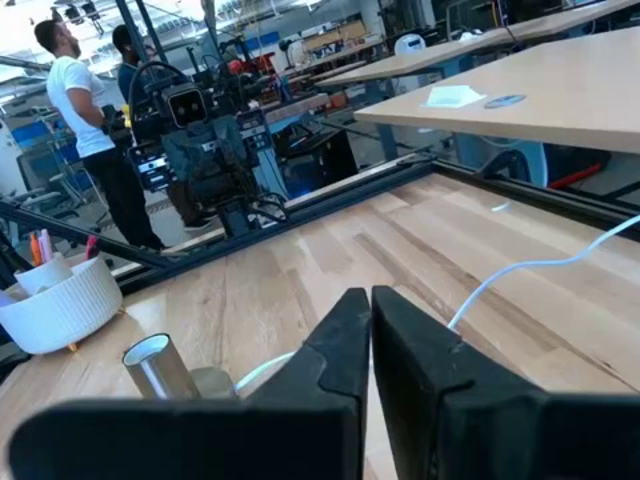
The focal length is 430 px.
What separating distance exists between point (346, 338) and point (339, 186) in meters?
0.762

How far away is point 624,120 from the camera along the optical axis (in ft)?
1.704

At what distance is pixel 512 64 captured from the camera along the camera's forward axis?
1230 millimetres

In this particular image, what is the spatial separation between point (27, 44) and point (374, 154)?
3.337 m

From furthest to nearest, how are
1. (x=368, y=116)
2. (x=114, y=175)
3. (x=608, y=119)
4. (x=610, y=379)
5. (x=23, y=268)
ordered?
1. (x=114, y=175)
2. (x=368, y=116)
3. (x=23, y=268)
4. (x=608, y=119)
5. (x=610, y=379)

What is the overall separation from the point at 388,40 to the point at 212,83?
148.82 inches

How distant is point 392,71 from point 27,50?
3569 mm

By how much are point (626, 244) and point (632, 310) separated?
0.102m

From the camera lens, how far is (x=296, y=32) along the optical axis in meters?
4.094

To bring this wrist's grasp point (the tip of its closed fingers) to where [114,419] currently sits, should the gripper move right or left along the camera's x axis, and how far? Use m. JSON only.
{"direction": "left", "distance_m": 0.030}

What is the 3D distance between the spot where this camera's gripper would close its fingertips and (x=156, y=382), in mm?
296

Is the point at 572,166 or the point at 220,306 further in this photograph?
the point at 572,166

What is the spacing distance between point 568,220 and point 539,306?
0.161 m

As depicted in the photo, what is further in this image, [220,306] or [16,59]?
[16,59]

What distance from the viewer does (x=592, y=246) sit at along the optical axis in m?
0.397

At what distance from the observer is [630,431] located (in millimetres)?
34

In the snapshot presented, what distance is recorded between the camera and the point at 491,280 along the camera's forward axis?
0.413 meters

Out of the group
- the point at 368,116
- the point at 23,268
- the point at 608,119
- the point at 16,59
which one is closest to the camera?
the point at 608,119

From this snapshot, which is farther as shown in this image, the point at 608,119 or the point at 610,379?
the point at 608,119

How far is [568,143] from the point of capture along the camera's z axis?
57.7 centimetres

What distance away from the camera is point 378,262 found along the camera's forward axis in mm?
538

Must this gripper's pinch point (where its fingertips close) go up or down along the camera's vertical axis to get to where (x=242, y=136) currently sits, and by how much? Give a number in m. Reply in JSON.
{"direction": "up", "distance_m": 0.159}

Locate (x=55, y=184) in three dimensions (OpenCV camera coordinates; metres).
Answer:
(-2.411, -0.504, 3.976)

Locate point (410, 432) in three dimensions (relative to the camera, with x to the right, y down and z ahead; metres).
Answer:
(0.015, 0.033, 0.073)

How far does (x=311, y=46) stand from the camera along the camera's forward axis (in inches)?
163.33

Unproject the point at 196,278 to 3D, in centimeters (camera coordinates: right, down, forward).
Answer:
(-20.1, 6.2, 71.1)

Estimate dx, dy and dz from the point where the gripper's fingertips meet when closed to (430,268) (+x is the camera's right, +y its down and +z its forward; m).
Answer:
(0.109, 0.013, 0.371)
